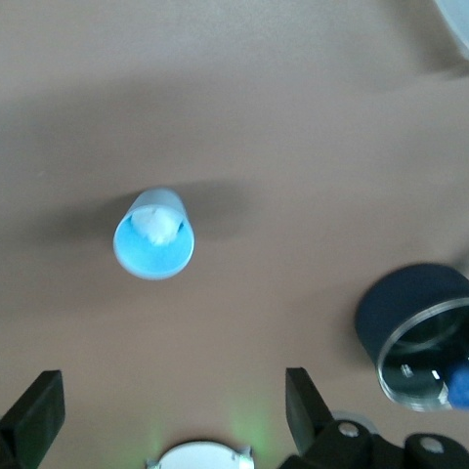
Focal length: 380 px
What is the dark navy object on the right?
It looks like a cup or jar with a clear, shiny rim.
How far is it, along the gripper's heading, from the fingertips to the paler cup seen at column 154, row 238?
0.266 metres.
In the gripper's frame of reference, is the paler cup seen at column 154, row 238 up or down from the jaws' axis, and how much?
0.026 metres up.
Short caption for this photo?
Gripper above two cups
Tell me whether the paler cup seen at column 154, row 238 is left or right of the end effector.
Left.
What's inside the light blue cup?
Something white
